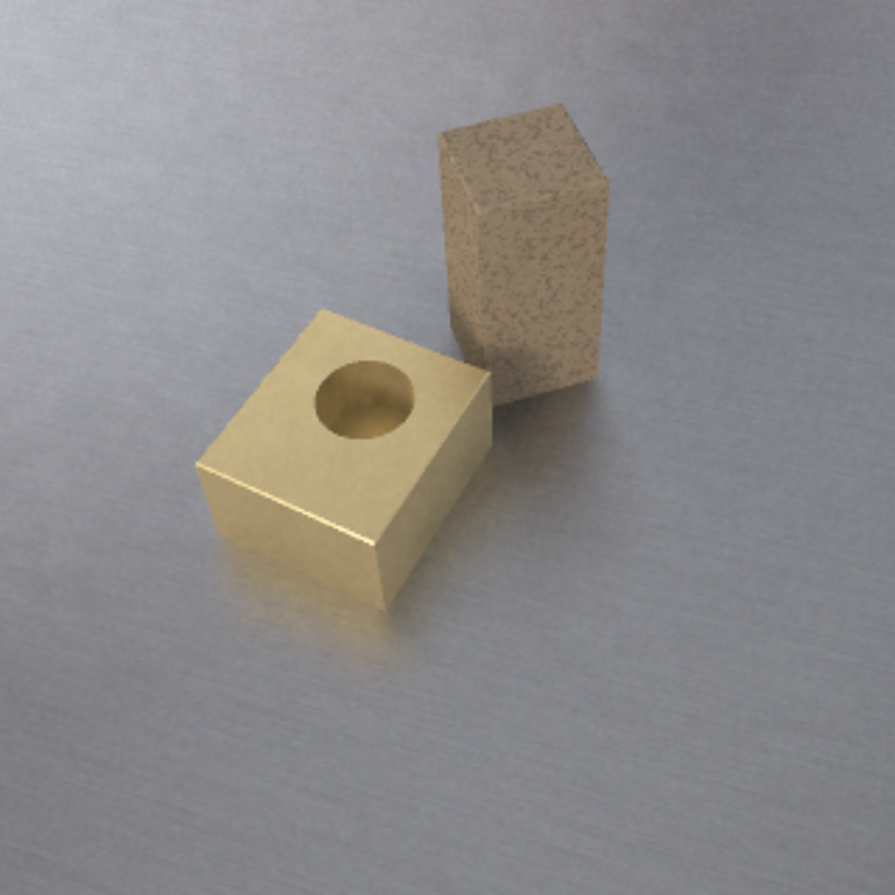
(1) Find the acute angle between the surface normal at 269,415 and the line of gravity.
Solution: approx. 0 degrees
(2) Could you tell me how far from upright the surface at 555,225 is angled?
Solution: approx. 0 degrees
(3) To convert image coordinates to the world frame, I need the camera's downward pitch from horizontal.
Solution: approx. 53 degrees
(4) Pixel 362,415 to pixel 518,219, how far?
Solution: approx. 3 in
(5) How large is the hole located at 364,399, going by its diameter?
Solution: approx. 1 in
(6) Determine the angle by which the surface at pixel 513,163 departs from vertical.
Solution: approx. 90 degrees
